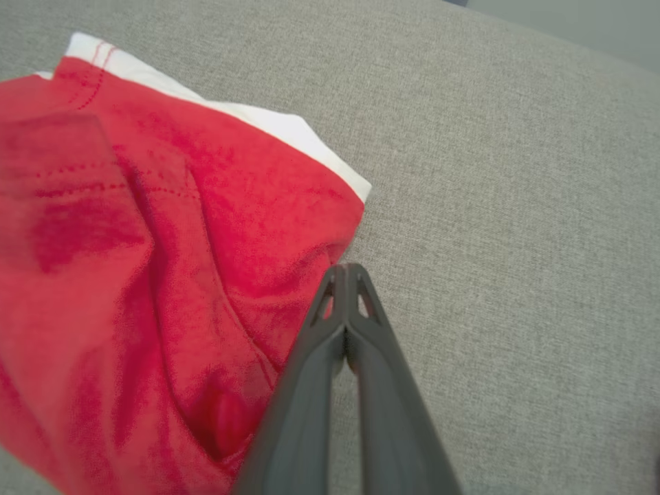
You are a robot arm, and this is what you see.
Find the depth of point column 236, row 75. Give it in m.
0.192 metres
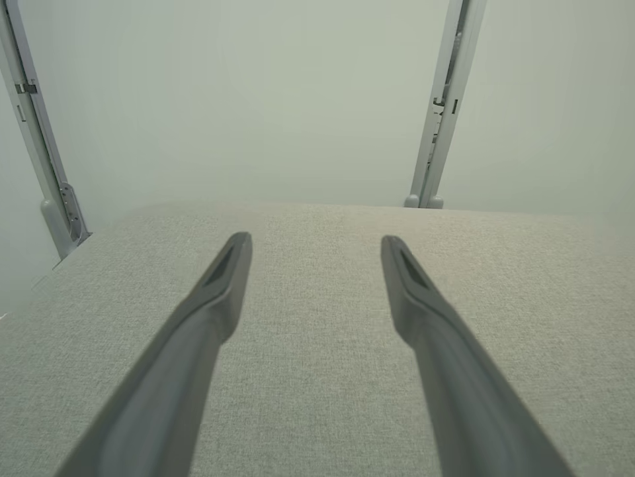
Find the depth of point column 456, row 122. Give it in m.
0.824 metres
